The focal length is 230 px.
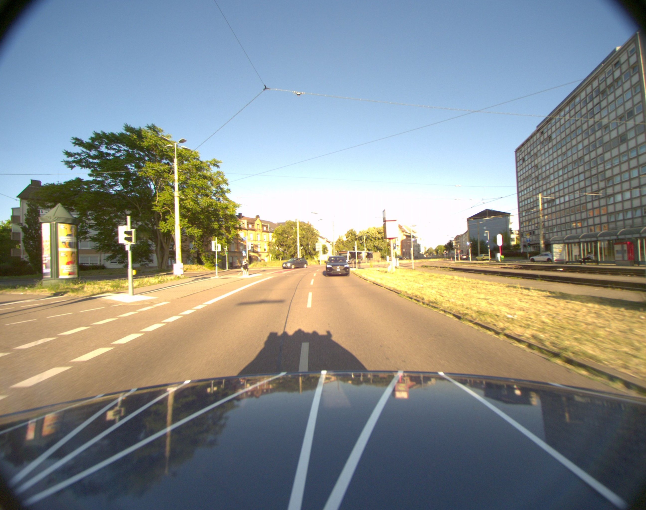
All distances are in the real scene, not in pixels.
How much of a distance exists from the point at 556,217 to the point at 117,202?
7975cm

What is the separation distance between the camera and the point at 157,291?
11.8 meters

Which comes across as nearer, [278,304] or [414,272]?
[278,304]

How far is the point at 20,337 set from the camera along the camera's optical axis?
5255mm

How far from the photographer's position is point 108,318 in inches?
261

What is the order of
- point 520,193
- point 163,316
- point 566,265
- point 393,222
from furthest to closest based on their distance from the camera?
point 520,193
point 566,265
point 393,222
point 163,316

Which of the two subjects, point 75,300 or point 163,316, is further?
point 75,300

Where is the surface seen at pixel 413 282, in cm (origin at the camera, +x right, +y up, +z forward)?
(512, -144, 1305)

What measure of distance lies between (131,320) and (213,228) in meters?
29.4

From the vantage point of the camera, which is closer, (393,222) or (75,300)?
(75,300)

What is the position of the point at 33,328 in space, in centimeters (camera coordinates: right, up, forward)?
(-773, -188, 602)

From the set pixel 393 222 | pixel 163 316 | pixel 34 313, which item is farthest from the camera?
pixel 393 222

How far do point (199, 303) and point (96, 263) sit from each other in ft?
160

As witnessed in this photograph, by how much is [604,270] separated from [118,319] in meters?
29.6

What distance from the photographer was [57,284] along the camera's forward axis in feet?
38.9

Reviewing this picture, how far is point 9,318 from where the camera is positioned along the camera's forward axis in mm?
7345

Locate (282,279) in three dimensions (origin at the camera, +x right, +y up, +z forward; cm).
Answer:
(-324, -165, 1745)

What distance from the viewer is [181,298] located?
9.33 metres

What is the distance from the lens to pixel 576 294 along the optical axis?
28.7 feet

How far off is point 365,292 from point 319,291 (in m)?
2.26

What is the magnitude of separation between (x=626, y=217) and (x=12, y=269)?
3639 inches

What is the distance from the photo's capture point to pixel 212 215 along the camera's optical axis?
105 feet

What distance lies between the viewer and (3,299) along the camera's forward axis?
11379 millimetres
